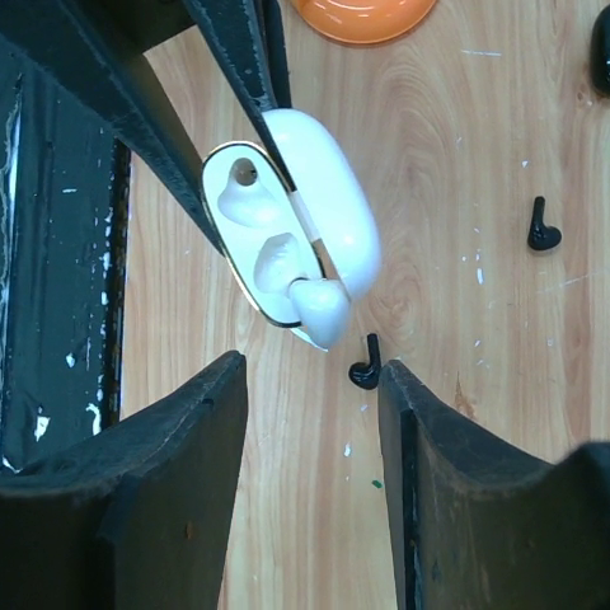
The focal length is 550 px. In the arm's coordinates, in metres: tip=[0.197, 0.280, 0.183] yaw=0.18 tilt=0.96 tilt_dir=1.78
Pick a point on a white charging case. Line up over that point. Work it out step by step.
White charging case: at (303, 250)
Going straight down, the gripper lands at: (337, 357)
Offset right in the image: about -0.001 m
Offset up in the image: about 0.032 m
Image right, in the arm's axes = (cos(yaw), sin(yaw)) = (cos(0.18), sin(0.18)) = (0.984, 0.179)
Image up, in the arm's axes = (-sin(yaw), cos(yaw)) = (-0.179, 0.984)
Move = offset right * image right + offset up * image up = -0.001 * (0.984, 0.179) + 0.032 * (-0.179, 0.984) = (-0.007, 0.031) m
New position = tip + move = (0.197, 0.280) + (-0.007, 0.031) = (0.190, 0.311) m
Distance to move = sqrt((-0.007)^2 + 0.031^2) = 0.032 m
Lined up to begin with (within 0.02 m)? 0.032 >= 0.02, so no
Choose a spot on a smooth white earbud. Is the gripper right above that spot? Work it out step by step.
Smooth white earbud: at (317, 295)
Going straight down, the gripper lands at: (337, 357)
Offset right in the image: about 0.003 m
Offset up in the image: about 0.018 m
Image right, in the arm's axes = (cos(yaw), sin(yaw)) = (cos(0.18), sin(0.18)) = (0.984, 0.179)
Image up, in the arm's axes = (-sin(yaw), cos(yaw)) = (-0.179, 0.984)
Move = offset right * image right + offset up * image up = 0.003 * (0.984, 0.179) + 0.018 * (-0.179, 0.984) = (0.000, 0.018) m
New position = tip + move = (0.197, 0.280) + (0.000, 0.018) = (0.197, 0.298) m
Distance to move = sqrt(0.000^2 + 0.018^2) = 0.018 m
Lined up (within 0.02 m)? 0.018 < 0.02, so yes
